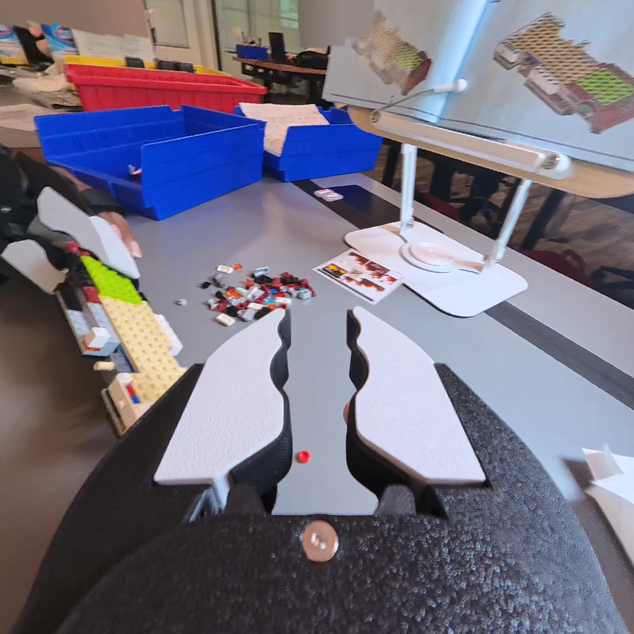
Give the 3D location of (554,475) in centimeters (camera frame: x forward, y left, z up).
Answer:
(20.8, -17.1, -11.4)

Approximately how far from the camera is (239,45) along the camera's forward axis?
3291 millimetres

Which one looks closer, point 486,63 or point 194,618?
point 194,618

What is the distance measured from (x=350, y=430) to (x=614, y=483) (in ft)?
0.684

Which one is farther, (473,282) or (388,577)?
(473,282)

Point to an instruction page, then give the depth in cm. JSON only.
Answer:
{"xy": [542, 70], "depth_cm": 25.4}

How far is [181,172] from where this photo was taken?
454 millimetres

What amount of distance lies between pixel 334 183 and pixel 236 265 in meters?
0.395

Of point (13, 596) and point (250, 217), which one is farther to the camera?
point (250, 217)

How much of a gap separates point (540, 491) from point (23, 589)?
8.99 inches

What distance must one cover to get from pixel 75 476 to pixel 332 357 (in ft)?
0.653

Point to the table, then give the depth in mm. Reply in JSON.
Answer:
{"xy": [465, 360], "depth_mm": 289}

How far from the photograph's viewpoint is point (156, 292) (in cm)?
32.9

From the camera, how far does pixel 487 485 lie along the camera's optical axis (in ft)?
0.195

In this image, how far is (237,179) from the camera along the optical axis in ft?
1.883

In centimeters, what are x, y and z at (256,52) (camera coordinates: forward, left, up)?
(331.5, 63.7, 278.1)

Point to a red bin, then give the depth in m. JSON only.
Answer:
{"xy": [163, 85], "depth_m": 0.678}

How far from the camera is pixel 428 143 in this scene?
0.329 metres

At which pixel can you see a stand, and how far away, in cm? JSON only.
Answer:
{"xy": [457, 279], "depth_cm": 39.8}

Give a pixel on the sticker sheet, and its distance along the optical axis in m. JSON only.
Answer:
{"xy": [359, 275], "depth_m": 0.390}

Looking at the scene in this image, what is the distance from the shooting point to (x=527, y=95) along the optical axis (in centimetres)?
26.2

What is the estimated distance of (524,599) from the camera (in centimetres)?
4.1

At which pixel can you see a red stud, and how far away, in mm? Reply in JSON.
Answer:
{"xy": [303, 456], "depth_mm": 203}
